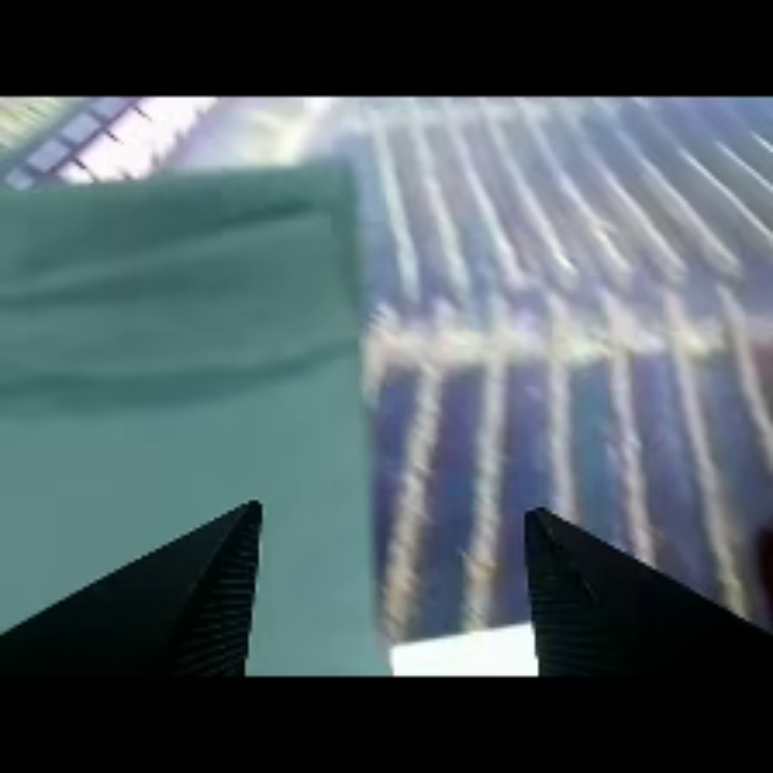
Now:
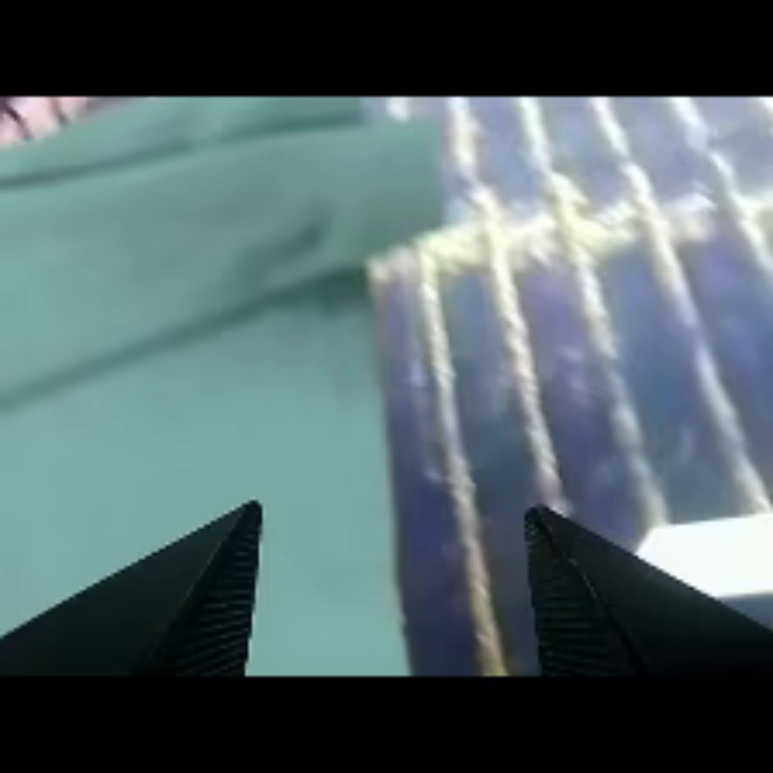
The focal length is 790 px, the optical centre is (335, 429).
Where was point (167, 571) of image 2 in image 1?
on the gripper
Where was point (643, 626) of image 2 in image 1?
on the gripper
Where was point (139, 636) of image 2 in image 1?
on the gripper
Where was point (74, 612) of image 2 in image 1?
on the gripper
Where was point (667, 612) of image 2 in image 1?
on the gripper
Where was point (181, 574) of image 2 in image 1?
on the gripper
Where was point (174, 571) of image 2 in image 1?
on the gripper
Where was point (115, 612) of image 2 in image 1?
on the gripper
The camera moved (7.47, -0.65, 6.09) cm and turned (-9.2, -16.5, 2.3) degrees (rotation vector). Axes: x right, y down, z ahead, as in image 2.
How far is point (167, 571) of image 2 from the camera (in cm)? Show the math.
In image 1: it moves with the camera, so can't triangulate
Estimated depth ≈ 13.7 cm
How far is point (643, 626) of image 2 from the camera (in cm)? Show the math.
In image 1: it moves with the camera, so can't triangulate
Estimated depth ≈ 12.5 cm
